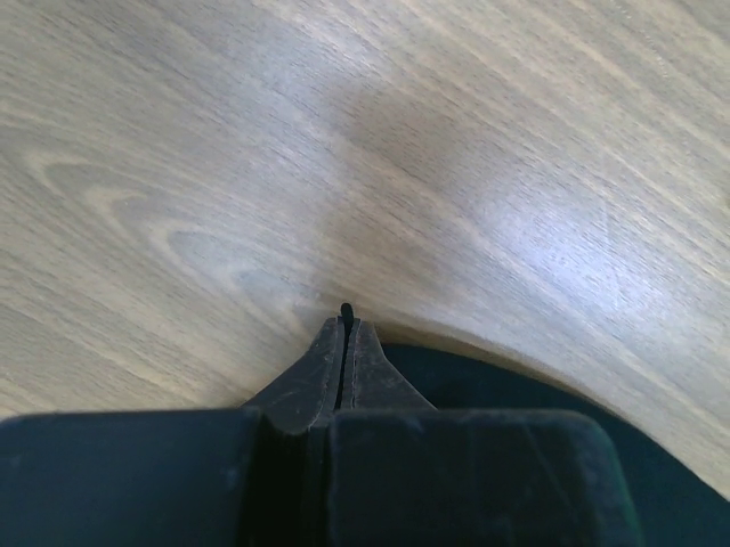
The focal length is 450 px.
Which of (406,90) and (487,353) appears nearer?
(406,90)

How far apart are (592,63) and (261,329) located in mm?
139

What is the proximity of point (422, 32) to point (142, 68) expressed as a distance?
8.7cm

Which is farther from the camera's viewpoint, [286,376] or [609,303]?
[609,303]

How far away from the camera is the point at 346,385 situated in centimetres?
9.1

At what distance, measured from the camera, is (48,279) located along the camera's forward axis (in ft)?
0.53

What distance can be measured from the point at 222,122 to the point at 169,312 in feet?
0.23

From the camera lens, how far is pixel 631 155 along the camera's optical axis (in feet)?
0.47

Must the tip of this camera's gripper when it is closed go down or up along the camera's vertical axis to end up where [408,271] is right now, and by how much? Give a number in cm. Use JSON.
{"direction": "up", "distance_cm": 1.9}

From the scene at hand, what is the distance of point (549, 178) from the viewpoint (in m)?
0.14

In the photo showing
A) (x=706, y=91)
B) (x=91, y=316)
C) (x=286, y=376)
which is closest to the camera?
(x=286, y=376)

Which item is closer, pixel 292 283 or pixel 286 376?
pixel 286 376

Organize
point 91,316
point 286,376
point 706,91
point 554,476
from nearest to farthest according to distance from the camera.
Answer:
point 554,476
point 286,376
point 706,91
point 91,316

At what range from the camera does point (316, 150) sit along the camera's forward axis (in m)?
0.14

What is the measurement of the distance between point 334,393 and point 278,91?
9.9cm

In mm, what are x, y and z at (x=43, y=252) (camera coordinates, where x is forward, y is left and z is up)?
(157, 115, 10)

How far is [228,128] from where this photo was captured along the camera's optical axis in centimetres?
14.2

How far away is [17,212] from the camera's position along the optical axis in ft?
0.50

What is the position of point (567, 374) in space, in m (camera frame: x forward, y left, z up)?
(0.167, -0.075, -0.035)

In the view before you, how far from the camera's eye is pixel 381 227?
151 millimetres

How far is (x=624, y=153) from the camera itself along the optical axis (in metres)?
0.14

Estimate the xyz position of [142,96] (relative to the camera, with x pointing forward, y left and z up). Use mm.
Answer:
(140, 72, 58)

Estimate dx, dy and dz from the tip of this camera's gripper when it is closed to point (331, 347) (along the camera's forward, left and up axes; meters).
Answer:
(-0.035, 0.004, -0.001)

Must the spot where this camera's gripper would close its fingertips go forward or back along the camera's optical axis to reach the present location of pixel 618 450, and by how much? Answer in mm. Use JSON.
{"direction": "forward", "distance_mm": 25}

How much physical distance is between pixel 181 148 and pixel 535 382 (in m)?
0.15

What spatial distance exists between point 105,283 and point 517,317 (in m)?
0.15

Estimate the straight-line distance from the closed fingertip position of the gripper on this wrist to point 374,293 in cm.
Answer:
1.7
